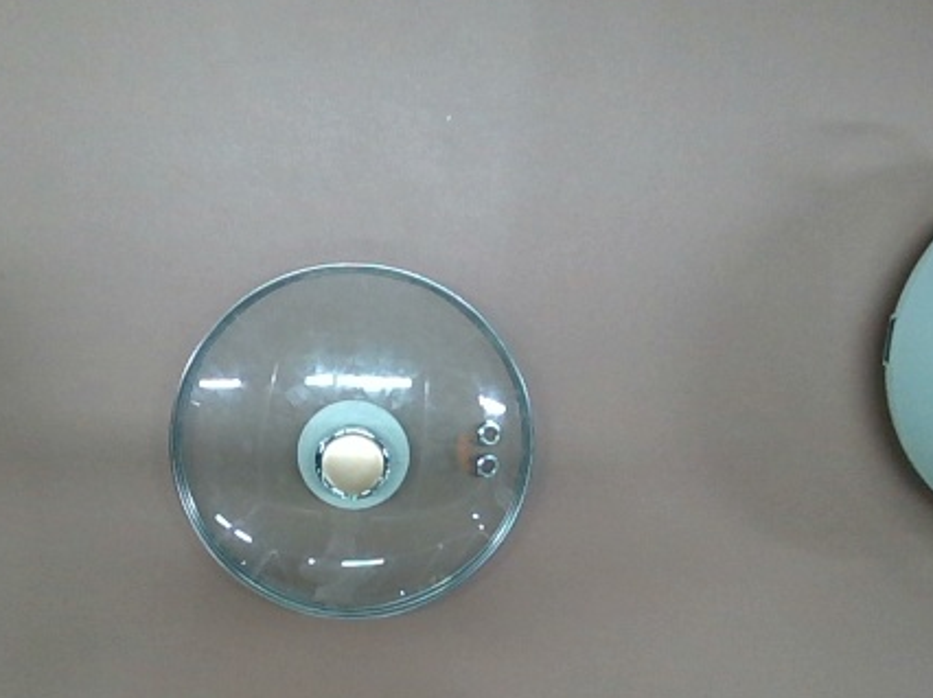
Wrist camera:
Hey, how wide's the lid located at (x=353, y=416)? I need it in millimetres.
239 millimetres

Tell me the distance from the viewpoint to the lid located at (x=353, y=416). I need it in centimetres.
53.1 centimetres

